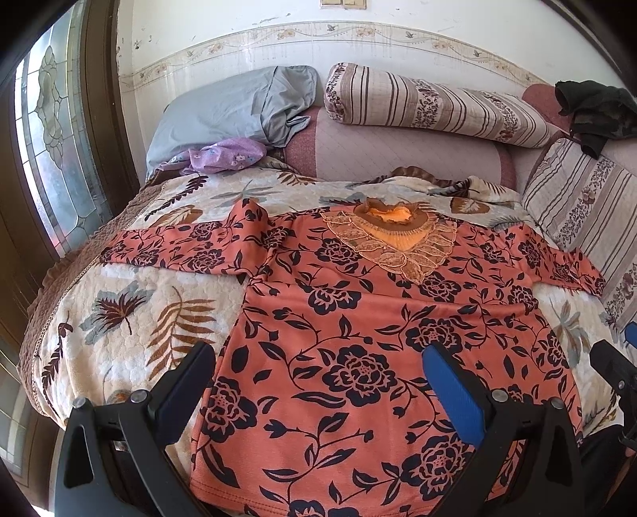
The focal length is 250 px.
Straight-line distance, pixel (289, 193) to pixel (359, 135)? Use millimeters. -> Estimated: 275 millimeters.
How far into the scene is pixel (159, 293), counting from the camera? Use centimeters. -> I'd estimate 31.3 centimeters.
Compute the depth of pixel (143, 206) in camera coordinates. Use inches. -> 21.8 inches from the camera.
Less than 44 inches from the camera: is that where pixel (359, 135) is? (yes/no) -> Yes
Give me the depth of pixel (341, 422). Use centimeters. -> Depth: 19.4 centimeters.
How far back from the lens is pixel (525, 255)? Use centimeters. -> About 35.0 centimeters.
